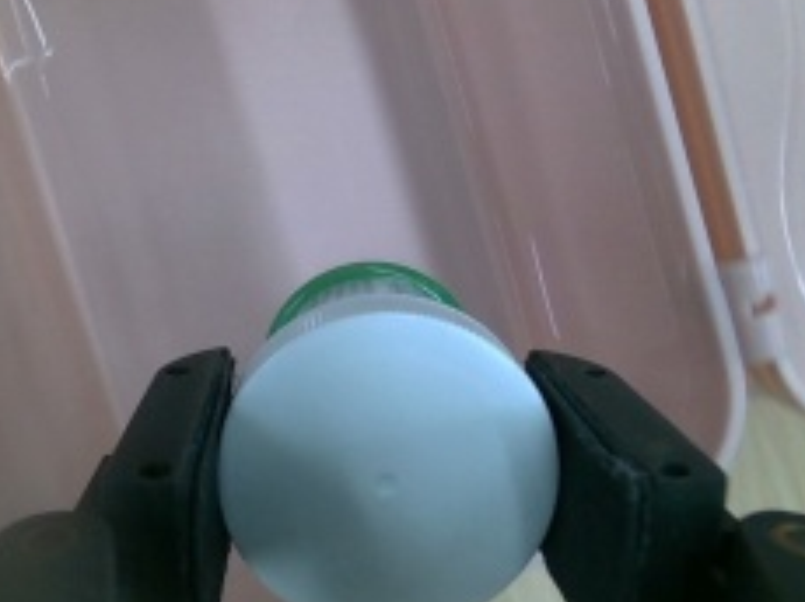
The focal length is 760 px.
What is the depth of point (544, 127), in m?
0.253
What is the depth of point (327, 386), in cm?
8.4
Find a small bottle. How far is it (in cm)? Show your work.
Pixel: (390, 449)
Opposite edges: (267, 348), (505, 585)
Size in pixels = sqrt((505 - 267)^2 + (585 - 348)^2) = 336 px
True size ≈ 3.9 cm
Distance from the camera = focal length * true size / size in pixels = 760 * 3.9 / 336 = 8.8 cm
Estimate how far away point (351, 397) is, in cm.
8.4
